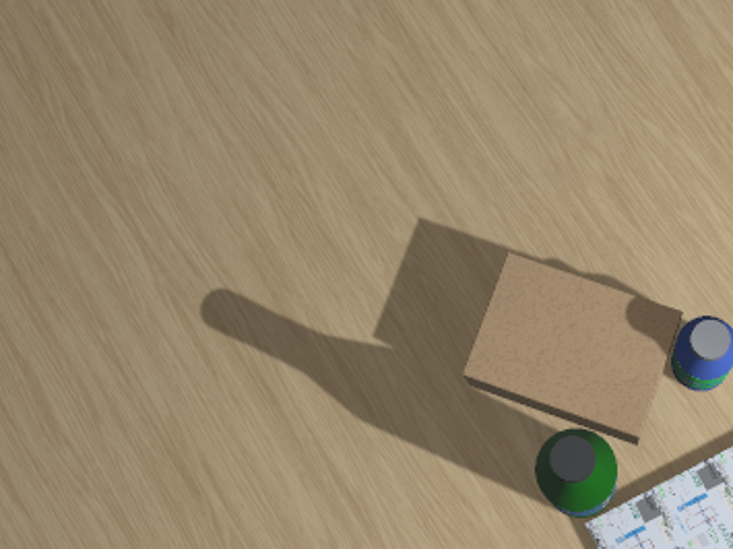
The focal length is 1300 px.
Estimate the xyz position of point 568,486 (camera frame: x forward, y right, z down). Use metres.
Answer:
(0.883, 0.139, 0.146)

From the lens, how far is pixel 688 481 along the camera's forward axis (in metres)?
1.03

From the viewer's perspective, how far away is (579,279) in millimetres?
1030

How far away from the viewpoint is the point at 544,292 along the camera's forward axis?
1.03 m

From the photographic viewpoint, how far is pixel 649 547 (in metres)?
1.03

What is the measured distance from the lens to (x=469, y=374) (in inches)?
40.53

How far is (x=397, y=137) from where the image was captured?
1.16 meters

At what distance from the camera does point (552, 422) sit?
1078 millimetres

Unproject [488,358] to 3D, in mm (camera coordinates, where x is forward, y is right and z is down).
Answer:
(1030, 97, 67)

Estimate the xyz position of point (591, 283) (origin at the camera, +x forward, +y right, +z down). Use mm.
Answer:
(1028, 180, 7)

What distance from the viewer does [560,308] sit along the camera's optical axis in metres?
1.03

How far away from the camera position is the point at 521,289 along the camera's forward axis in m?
1.04
